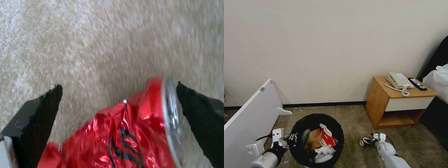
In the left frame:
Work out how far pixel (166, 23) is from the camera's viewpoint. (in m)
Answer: About 0.148 metres.
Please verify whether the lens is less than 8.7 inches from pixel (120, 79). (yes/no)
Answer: yes
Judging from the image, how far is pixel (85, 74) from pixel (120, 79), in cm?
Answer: Roughly 4.3 centimetres in a straight line.
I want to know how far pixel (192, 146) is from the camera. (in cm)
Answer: Depth: 12.2 centimetres.
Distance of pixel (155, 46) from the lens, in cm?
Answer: The depth is 15.0 centimetres.
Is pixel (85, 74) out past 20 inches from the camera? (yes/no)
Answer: no
